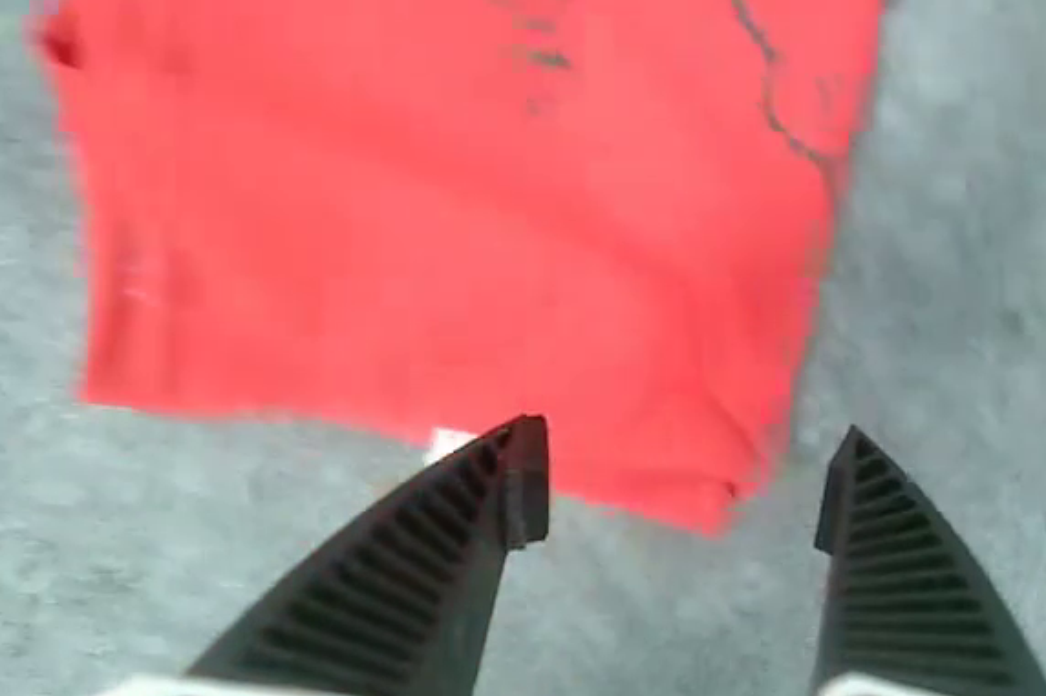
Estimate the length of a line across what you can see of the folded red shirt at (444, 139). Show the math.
True size ~ 19.0 cm
Edge pixels: (44, 54), (833, 222)
Size in the image = sqrt((833 - 44)**2 + (222 - 54)**2) = 807 px
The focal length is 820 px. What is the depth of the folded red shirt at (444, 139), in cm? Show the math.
Depth = focal length * true size / size in the image = 820 * 19.0 / 807 = 19.3 cm
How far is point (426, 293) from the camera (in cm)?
20.9
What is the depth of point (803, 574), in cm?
24.1
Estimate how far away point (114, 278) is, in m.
0.198
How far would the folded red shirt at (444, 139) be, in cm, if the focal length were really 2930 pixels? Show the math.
Depth = focal length * true size / size in the image = 2930 * 19.0 / 807 = 69.0 cm
